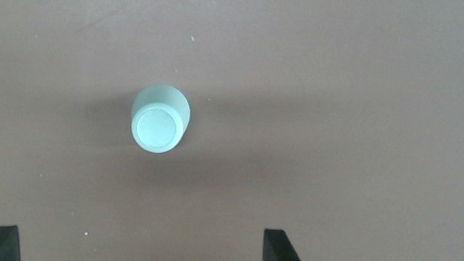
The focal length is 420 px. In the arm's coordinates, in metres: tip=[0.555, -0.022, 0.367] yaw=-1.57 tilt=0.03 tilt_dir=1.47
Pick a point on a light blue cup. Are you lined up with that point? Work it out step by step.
Light blue cup: pixel (161, 111)
Going straight down, the gripper lands at: (168, 112)
Offset right in the image ≈ -0.007 m
Offset up in the image ≈ 0.001 m
Image right, in the arm's axes = (cos(yaw), sin(yaw)) = (cos(-1.57), sin(-1.57)) = (0.001, -1.000)
Image up, in the arm's axes = (-sin(yaw), cos(yaw)) = (1.000, 0.001)
Move = offset right × image right + offset up × image up = -0.007 × (0.001, -1.000) + 0.001 × (1.000, 0.001) = (0.001, 0.007) m
Target = tip + move = (0.555, -0.022) + (0.001, 0.007) = (0.556, -0.015) m
Distance to move = √(0.001² + 0.007²) = 0.007 m
Lined up (within 0.02 m)? 0.007 < 0.02, so yes
